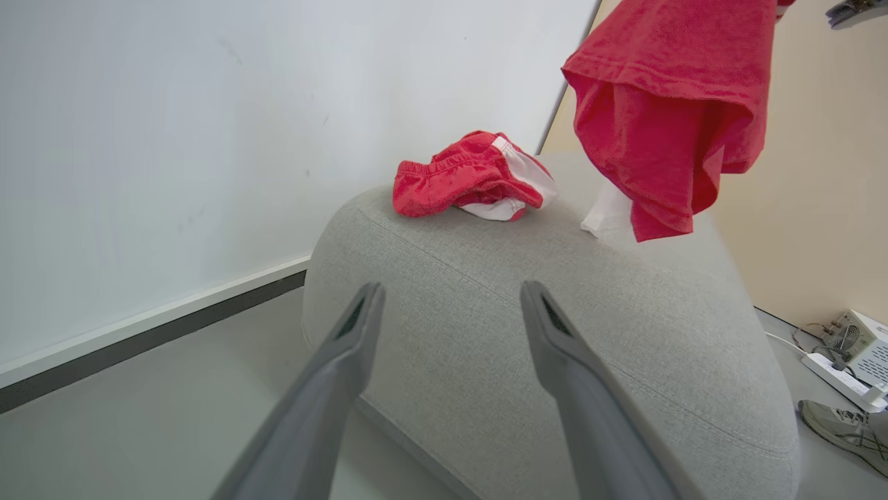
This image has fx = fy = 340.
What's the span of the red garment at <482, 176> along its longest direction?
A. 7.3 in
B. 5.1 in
A
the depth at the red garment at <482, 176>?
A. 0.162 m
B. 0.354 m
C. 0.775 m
B
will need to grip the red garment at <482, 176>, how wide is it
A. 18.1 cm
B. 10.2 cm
B
